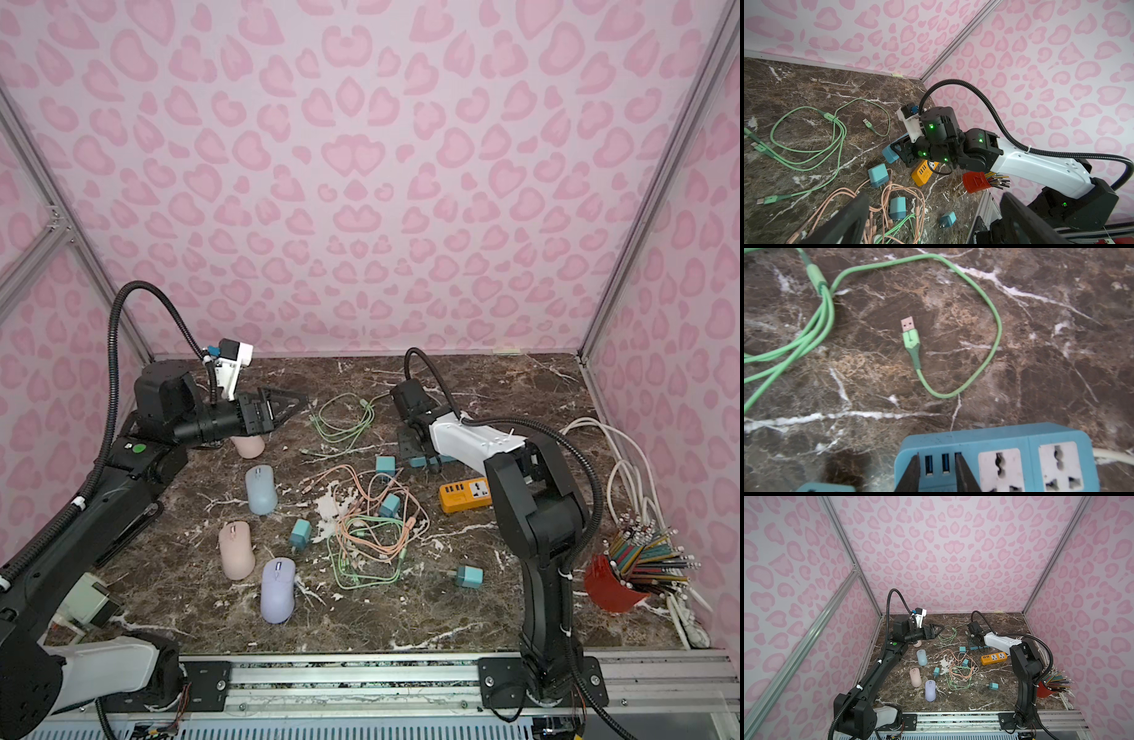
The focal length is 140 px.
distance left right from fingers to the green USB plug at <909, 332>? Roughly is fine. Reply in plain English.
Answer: Roughly 3cm to the left.
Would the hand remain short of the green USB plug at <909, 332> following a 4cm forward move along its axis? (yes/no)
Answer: yes
